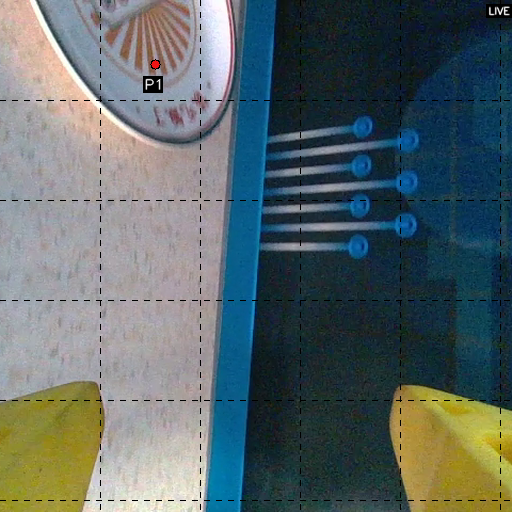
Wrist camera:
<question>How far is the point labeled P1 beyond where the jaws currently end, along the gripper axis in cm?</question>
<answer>approximately 21.9 cm</answer>
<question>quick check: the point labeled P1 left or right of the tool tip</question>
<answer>left</answer>
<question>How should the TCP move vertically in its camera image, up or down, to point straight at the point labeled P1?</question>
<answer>up</answer>
